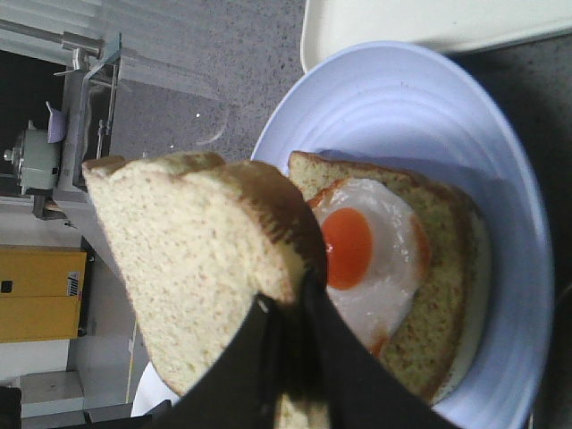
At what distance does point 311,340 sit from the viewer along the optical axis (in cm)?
8.7

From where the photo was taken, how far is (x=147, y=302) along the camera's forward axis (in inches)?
6.26

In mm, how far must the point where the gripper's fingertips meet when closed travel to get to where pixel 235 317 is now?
16

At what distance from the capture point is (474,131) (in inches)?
7.20

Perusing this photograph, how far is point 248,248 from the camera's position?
0.104 meters

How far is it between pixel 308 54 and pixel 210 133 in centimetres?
17.9

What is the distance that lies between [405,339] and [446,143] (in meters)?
0.088

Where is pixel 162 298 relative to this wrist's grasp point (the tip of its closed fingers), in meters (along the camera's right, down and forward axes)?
(-0.044, 0.000, 0.033)

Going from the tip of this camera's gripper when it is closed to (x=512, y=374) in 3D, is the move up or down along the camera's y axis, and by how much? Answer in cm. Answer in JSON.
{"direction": "down", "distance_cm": 2.8}

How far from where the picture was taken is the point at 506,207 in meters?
0.172

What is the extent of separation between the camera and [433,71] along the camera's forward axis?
0.606 feet

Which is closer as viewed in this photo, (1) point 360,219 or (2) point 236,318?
(2) point 236,318

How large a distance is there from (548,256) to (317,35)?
0.695 ft

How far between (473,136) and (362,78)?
69 millimetres

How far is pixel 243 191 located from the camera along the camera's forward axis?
10.4cm

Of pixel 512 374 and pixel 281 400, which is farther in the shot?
pixel 512 374

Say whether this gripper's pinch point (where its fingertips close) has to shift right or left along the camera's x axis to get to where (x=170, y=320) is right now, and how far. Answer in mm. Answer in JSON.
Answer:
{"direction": "left", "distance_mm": 42}

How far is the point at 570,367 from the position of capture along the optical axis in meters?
0.152

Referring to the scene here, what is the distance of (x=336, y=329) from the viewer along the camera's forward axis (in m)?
0.090

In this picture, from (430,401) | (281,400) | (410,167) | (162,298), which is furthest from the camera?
(410,167)

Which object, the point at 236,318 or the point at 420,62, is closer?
the point at 236,318

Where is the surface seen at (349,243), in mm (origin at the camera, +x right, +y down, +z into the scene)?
(30, 18, 198)

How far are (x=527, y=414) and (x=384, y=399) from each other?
10.3 centimetres

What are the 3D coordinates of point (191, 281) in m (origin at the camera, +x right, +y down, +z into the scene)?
(-0.027, 0.023, 0.130)

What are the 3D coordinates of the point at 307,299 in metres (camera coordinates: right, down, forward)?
(0.005, 0.021, 0.098)

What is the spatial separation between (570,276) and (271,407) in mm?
136

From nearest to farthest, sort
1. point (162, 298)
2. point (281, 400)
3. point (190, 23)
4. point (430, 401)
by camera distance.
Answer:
point (281, 400) < point (162, 298) < point (430, 401) < point (190, 23)
